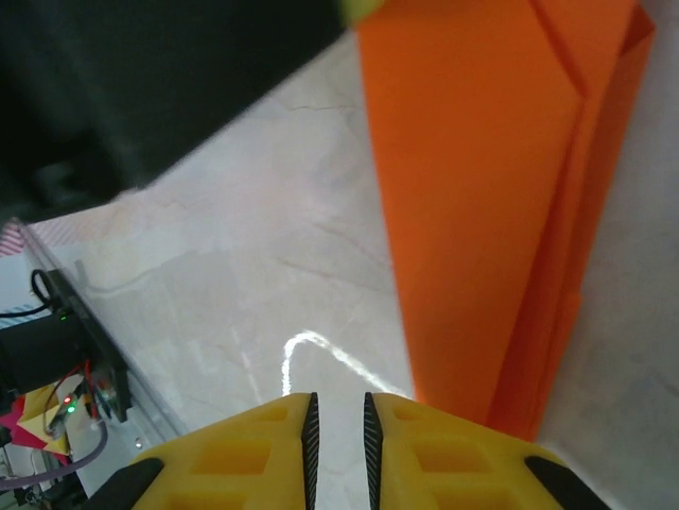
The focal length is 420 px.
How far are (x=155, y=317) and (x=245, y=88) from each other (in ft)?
0.77

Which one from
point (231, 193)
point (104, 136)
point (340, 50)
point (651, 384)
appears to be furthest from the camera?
point (231, 193)

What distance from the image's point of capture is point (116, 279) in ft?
0.97

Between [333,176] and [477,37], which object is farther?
[333,176]

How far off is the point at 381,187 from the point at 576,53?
47 millimetres

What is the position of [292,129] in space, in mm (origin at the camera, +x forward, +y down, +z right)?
(123, -38, -12)

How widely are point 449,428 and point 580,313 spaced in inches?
1.30

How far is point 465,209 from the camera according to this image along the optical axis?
0.287ft

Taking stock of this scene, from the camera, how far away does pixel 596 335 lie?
0.08m

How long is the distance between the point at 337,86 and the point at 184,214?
11.1cm

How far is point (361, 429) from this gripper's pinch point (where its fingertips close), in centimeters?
4.8

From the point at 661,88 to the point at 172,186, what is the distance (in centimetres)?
18.0

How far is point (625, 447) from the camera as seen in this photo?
0.256ft

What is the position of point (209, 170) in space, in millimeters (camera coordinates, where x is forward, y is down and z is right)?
(163, -34, -49)

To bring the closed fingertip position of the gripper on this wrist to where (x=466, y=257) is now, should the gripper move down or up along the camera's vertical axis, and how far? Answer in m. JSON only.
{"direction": "up", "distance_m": 0.035}

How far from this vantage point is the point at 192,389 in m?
0.24

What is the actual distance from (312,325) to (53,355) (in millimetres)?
341

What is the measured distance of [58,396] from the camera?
42.8 centimetres

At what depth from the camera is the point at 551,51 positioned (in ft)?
0.23

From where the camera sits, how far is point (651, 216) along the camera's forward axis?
6.6 cm

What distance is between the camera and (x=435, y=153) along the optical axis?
89mm

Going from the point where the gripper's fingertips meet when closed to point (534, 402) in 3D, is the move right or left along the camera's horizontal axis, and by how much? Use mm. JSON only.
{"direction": "right", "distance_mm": 41}

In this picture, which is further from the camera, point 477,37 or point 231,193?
point 231,193

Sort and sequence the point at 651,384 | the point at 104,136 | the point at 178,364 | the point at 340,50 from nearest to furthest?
the point at 104,136 < the point at 651,384 < the point at 340,50 < the point at 178,364

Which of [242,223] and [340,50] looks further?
[242,223]

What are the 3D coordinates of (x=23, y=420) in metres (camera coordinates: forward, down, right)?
(0.752, 0.297, -0.565)

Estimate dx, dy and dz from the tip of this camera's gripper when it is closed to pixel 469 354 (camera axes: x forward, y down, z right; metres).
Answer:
(0.003, -0.013, 0.030)
